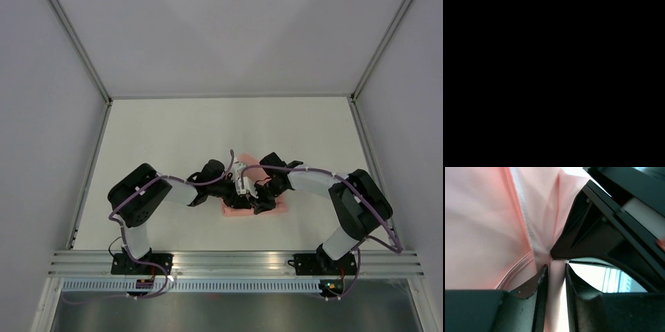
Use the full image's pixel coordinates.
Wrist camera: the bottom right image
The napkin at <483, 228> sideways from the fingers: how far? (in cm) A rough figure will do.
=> Left: 6 cm.
